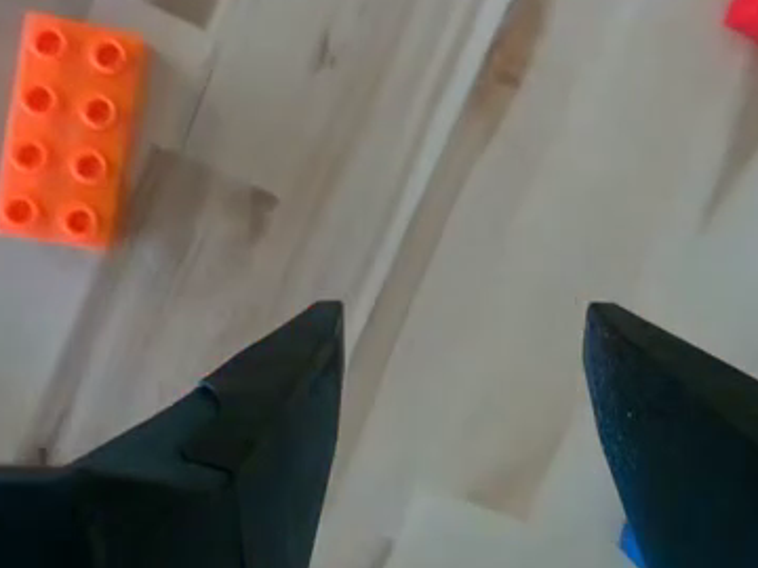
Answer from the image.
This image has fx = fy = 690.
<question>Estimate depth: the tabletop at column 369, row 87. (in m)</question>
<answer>0.231 meters</answer>
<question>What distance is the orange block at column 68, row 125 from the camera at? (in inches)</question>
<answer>7.6 inches</answer>
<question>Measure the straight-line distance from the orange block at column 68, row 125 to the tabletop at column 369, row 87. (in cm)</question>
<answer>9.3 centimeters</answer>
